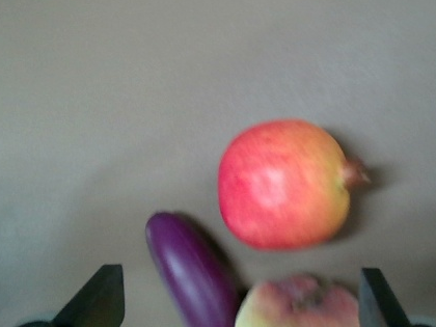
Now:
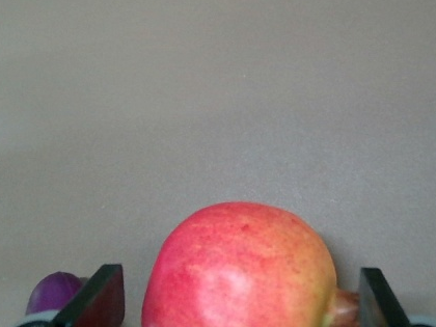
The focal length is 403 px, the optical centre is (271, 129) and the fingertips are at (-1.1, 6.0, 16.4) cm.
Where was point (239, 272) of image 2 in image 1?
[272, 169]
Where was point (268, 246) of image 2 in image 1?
[285, 147]
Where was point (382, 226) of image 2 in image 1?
[370, 107]
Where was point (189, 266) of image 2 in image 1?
[239, 175]
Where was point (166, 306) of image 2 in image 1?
[234, 204]
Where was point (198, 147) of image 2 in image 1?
[218, 93]
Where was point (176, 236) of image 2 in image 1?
[225, 159]
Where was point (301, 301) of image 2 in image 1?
[317, 174]
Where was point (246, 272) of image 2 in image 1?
[276, 168]
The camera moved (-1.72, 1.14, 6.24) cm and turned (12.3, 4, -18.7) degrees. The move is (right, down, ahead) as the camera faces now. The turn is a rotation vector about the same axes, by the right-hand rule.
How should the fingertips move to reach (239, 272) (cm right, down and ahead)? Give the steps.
Same point in image 1: (272, 169)
Lens distortion: small
With the camera's turn undone = (272, 169) rotated by (-12.3, -4, 18.7) degrees = (216, 252)
Shift in x = 216 - 239 = -23 px
Pixels from centre = 216 - 271 = -55 px
Depth = (focal length * move right - pixels from centre * move ahead) / shift = (403 * (-1.72) - (-55) * 6.24) / (-23) = (-693.16 - (-343.2)) / (-23) = -349.96 / (-23) = 15.2 cm
Right of the camera = (x - centre x) * depth / focal length = (239 - 271) * 15.2 / 403 = -1.2 cm
Down from the camera = (y - centre y) * depth / focal length = (272 - 129) * 15.2 / 403 = 5.4 cm
Offset = (right, down, depth) - fingertips = (-1.2, 5.4, 15.2) - (-1.1, 6.0, 16.4) = (-0.1, -0.6, -1.2) cm
Between the fingers? yes
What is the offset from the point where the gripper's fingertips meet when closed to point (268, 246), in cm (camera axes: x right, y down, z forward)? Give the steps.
Same point in image 1: (285, 147)
Lens distortion: small
With the camera's turn undone = (285, 147) rotated by (-12.3, -4, 18.7) degrees = (236, 233)
Shift in x = 236 - 268 = -32 px
Pixels from centre = 236 - 271 = -35 px
Depth = (focal length * move right - pixels from centre * move ahead) / shift = (403 * (-1.72) - (-35) * 6.24) / (-32) = (-693.16 - (-218.4)) / (-32) = -474.76 / (-32) = 14.8 cm
Right of the camera = (x - centre x) * depth / focal length = (268 - 271) * 14.8 / 403 = -0.1 cm
Down from the camera = (y - centre y) * depth / focal length = (246 - 129) * 14.8 / 403 = 4.3 cm
Offset = (right, down, depth) - fingertips = (-0.1, 4.3, 14.8) - (-1.1, 6.0, 16.4) = (1.0, -1.7, -1.6) cm
Between the fingers? no
